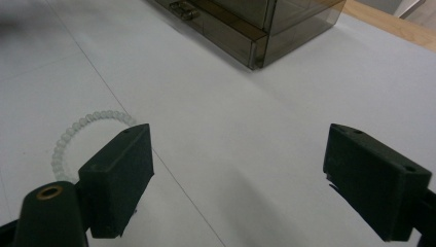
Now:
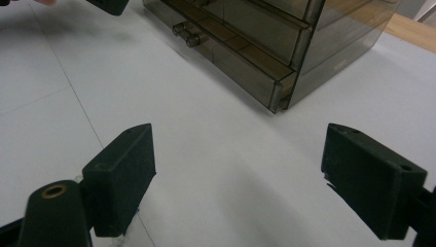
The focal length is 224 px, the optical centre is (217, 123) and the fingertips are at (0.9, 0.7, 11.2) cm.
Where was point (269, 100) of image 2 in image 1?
[248, 59]
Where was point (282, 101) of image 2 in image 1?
[258, 61]
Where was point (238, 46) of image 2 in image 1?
[226, 20]
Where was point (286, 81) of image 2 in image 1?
[260, 42]
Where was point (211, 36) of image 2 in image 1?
[202, 11]
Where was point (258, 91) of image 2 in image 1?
[240, 54]
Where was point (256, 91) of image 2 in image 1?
[238, 55]
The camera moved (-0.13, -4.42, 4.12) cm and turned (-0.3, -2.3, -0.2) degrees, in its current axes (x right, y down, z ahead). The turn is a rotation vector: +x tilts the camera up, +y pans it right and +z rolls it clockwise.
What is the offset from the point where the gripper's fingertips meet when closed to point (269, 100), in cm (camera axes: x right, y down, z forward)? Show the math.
Same point in image 1: (248, 59)
Lens distortion: small
Corrected for the turn = (248, 59) rotated by (0.3, 2.3, 0.2) degrees = (258, 57)
Parallax in y = 57 - 100 = -43 px
Pixels from centre = 57 - 123 = -66 px
Depth = (focal length * move down - pixels from centre * move ahead) / parallax = (224 * (-4.42) - (-66) * 4.12) / (-43) = (-990.08 - (-271.92)) / (-43) = -718.16 / (-43) = 16.7 cm
Right of the camera = (x - centre x) * depth / focal length = (269 - 217) * 16.7 / 224 = 3.9 cm
Down from the camera = (y - centre y) * depth / focal length = (100 - 123) * 16.7 / 224 = -1.7 cm
Offset = (right, down, depth) - fingertips = (3.9, -1.7, 16.7) - (0.9, 0.7, 11.2) = (3.0, -2.4, 5.5) cm
Is that point where the fingertips would close? no
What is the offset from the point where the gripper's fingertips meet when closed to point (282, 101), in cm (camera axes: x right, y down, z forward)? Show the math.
Same point in image 1: (258, 61)
Lens distortion: small
Corrected for the turn = (258, 61) rotated by (0.3, 2.3, 0.2) degrees = (268, 59)
Parallax in y = 59 - 101 = -42 px
Pixels from centre = 59 - 123 = -64 px
Depth = (focal length * move down - pixels from centre * move ahead) / parallax = (224 * (-4.42) - (-64) * 4.12) / (-42) = (-990.08 - (-263.68)) / (-42) = -726.4 / (-42) = 17.3 cm
Right of the camera = (x - centre x) * depth / focal length = (282 - 217) * 17.3 / 224 = 5.0 cm
Down from the camera = (y - centre y) * depth / focal length = (101 - 123) * 17.3 / 224 = -1.7 cm
Offset = (right, down, depth) - fingertips = (5.0, -1.7, 17.3) - (0.9, 0.7, 11.2) = (4.1, -2.4, 6.1) cm
Is that point where the fingertips would close? no
